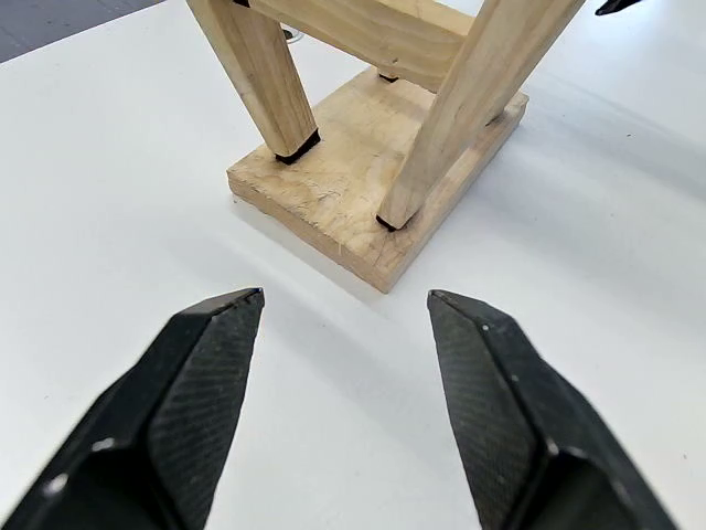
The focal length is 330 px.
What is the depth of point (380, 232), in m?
0.214
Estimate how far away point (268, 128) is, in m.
0.215
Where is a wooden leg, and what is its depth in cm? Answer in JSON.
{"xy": [248, 43], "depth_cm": 17.6}
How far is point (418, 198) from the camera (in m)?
0.183
